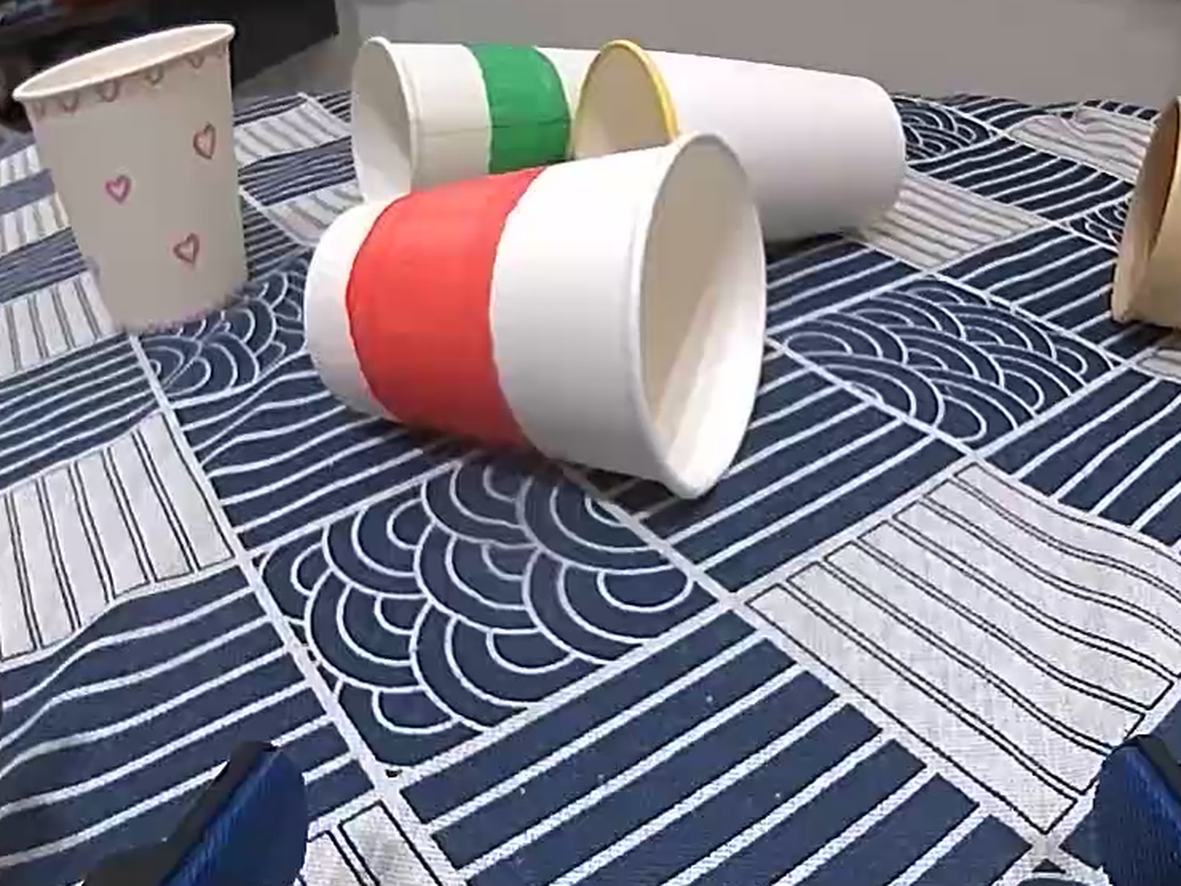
**Question:** If a zoomed-in crop is centered on the heart-patterned paper cup at [128, 122] and I want it on the red-banded white cup at [580, 308] instead, which way do I slide the crop, right or left?
**Answer:** right

**Question:** Suppose the robot picks up the red-banded white cup at [580, 308], then the heart-patterned paper cup at [128, 122]. Which way does its hand move between the picks, right or left?
**Answer:** left

**Question:** If paint floods the photo upward from the bottom, does the heart-patterned paper cup at [128, 122] stay clear of it longer than the red-banded white cup at [580, 308]?
**Answer:** yes

